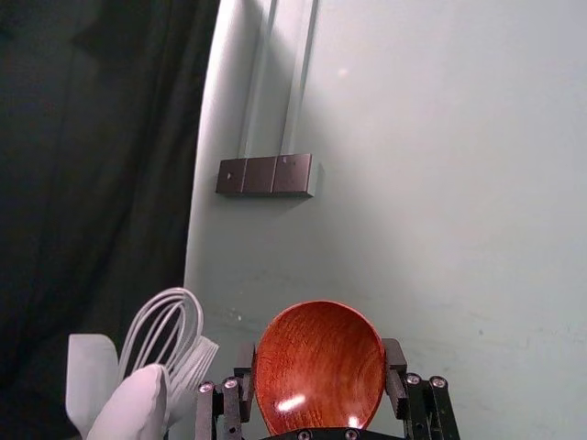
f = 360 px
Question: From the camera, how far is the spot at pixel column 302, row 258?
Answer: The camera is 0.78 metres from the spot at pixel column 302, row 258.

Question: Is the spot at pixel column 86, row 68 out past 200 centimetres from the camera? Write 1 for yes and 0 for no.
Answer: 0

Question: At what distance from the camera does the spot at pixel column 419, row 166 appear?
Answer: About 0.70 metres.

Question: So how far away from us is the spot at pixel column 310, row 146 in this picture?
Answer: The spot at pixel column 310, row 146 sits about 0.84 metres away.

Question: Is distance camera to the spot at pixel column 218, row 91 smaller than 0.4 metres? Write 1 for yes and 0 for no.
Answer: 0

